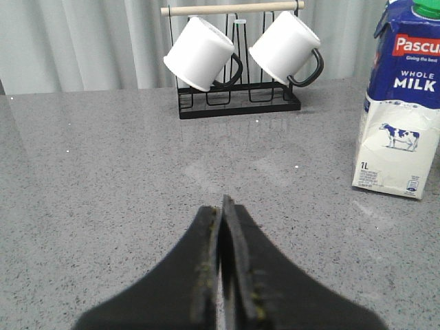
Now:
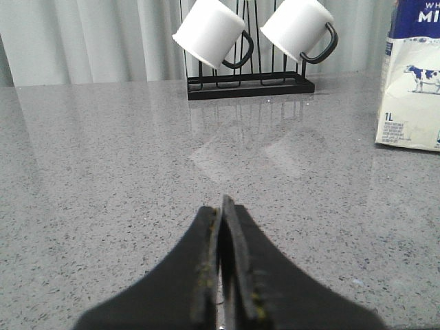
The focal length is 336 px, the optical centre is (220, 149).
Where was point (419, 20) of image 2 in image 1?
[395, 86]
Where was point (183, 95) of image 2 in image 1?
[174, 111]
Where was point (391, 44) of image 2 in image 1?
[369, 102]
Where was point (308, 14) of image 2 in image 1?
[295, 41]
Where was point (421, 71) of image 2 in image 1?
[394, 129]
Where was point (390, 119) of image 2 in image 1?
[366, 167]
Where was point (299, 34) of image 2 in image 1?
[286, 60]
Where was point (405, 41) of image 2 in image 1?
[381, 103]
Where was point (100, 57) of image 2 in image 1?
[90, 65]
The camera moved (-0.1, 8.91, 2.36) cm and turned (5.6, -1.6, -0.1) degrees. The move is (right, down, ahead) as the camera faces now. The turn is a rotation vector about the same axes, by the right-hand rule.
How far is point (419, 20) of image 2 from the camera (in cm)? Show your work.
In image 1: (395, 86)
Lens distortion: small
Without the rotation = (395, 86) rotated by (-5.6, 1.6, 0.1) degrees = (405, 119)
Shift in y = 119 − 20 = 99 px
Pixels from centre = 119 − 149 = -30 px
Depth = (focal length × move down − pixels from centre × move ahead) / shift = (336 × 8.91 − (-30) × 2.36) / 99 = (2993.76 − (-70.8)) / 99 = 3064.56 / 99 = 31.0 cm
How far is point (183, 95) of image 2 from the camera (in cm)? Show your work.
In image 1: (174, 111)
Lens distortion: small
Without the rotation = (174, 111) rotated by (-5.6, 1.6, 0.1) degrees = (184, 144)
Shift in y = 144 − 95 = 49 px
Pixels from centre = 144 − 149 = -5 px
Depth = (focal length × move down − pixels from centre × move ahead) / shift = (336 × 8.91 − (-5) × 2.36) / 49 = (2993.76 − (-11.8)) / 49 = 3005.56 / 49 = 61.3 cm
